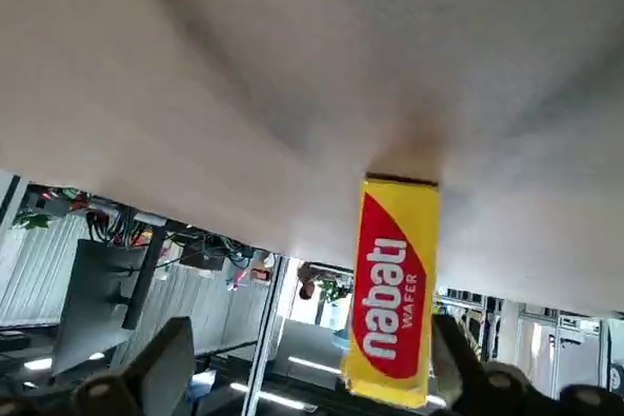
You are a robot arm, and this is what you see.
The range from the camera to the yellow box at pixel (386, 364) is 16.0 cm.
Compared with the fingertips, the yellow box sits off to the side by 2.8 cm right.
